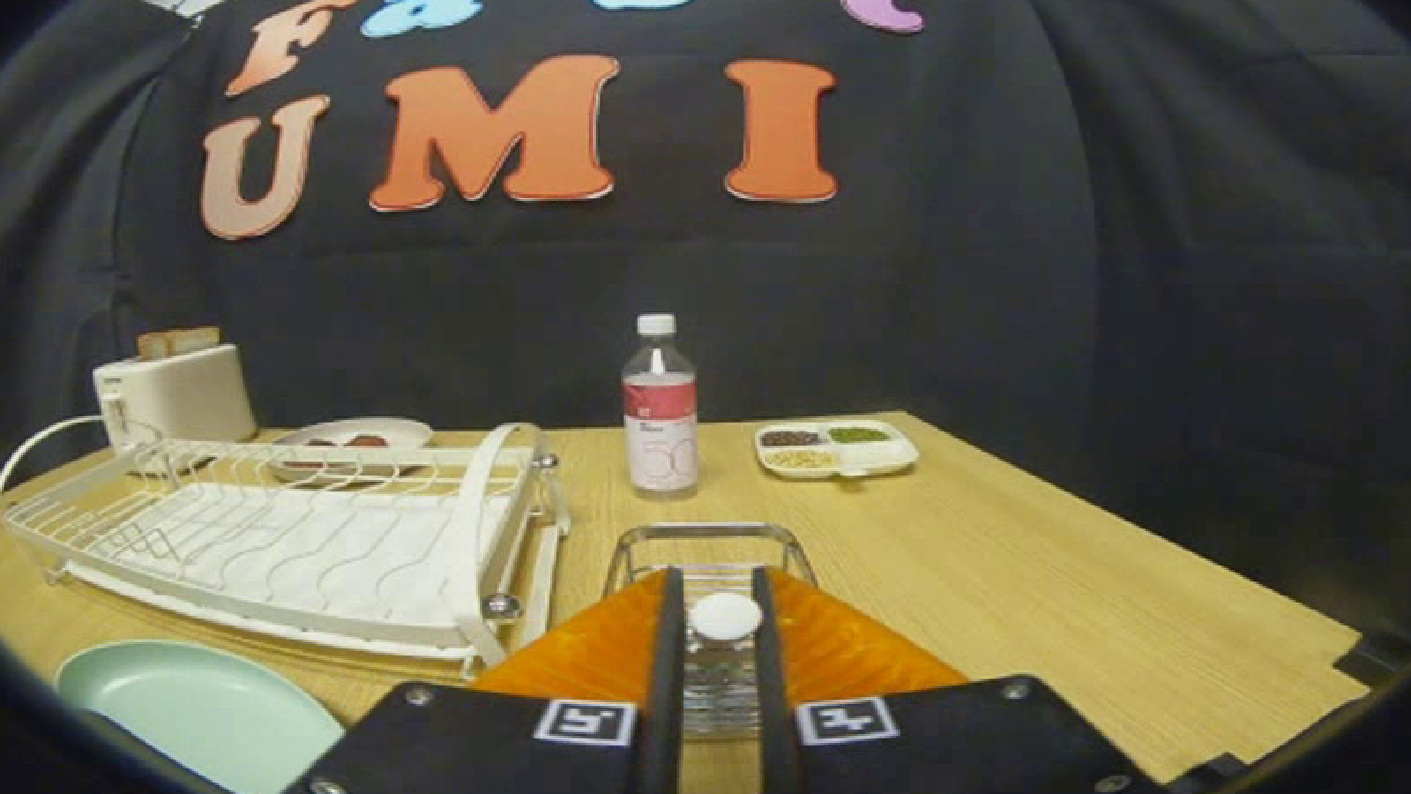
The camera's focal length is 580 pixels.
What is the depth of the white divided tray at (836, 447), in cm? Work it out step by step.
Physical size ≈ 16.4 cm
Edge pixels: (757, 452), (916, 446)
Size in pixels = √((916 - 757)² + (452 - 446)²) = 159 px
Depth = focal length · physical size / size in pixels = 580 · 16.4 / 159 = 59.8 cm
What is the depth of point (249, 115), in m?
0.63
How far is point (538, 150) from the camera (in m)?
0.68
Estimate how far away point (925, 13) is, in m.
0.69
